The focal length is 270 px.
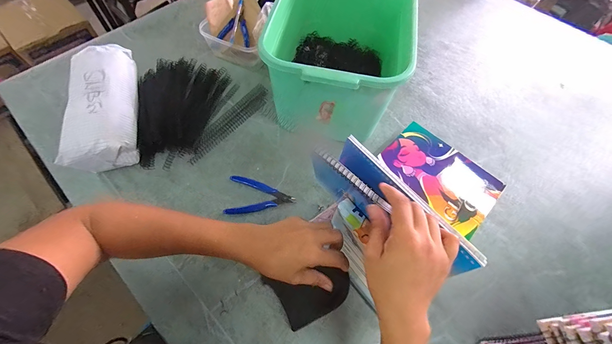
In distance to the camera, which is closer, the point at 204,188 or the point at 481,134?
the point at 204,188

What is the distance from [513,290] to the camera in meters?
0.42

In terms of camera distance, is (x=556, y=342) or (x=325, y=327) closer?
(x=556, y=342)

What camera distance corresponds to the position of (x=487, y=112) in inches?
23.96

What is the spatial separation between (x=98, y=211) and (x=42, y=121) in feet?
1.42

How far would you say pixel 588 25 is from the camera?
1.66m

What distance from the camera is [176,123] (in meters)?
0.52

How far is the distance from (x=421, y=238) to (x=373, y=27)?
0.55 m

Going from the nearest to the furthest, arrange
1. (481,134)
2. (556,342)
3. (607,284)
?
(556,342)
(607,284)
(481,134)

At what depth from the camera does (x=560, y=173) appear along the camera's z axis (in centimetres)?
53.5

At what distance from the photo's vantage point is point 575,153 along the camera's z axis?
22.32 inches

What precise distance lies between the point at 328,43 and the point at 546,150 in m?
0.54

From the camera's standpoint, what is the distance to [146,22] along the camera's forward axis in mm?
715

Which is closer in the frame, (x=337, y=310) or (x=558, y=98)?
(x=337, y=310)

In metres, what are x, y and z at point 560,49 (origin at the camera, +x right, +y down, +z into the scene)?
(0.723, -0.348, 0.754)

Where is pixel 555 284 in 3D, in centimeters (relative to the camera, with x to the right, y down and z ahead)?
(40.6, 18.3, 43.2)

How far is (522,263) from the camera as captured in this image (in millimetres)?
447

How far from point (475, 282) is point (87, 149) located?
0.66 m

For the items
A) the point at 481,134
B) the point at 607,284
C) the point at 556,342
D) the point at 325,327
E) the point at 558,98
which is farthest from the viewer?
the point at 558,98

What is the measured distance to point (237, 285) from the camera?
417 millimetres

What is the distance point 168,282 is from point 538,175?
70.8 cm

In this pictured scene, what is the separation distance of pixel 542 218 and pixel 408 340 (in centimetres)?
42.8

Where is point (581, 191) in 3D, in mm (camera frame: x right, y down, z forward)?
(536, 37, 517)
